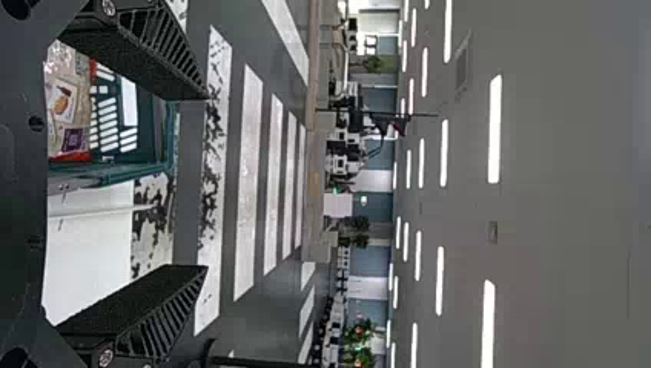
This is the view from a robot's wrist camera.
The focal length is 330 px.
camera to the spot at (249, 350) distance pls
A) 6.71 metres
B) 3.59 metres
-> B) 3.59 metres
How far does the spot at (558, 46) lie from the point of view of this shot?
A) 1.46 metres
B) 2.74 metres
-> B) 2.74 metres
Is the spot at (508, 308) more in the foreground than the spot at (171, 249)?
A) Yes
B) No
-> B) No
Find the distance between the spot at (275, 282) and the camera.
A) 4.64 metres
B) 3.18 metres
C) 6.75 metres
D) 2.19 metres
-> A) 4.64 metres
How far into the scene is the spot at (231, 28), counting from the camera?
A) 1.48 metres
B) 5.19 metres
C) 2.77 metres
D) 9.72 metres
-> C) 2.77 metres
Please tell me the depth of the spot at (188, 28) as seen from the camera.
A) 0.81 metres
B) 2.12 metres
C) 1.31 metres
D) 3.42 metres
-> B) 2.12 metres
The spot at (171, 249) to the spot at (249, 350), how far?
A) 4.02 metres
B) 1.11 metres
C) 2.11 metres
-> C) 2.11 metres
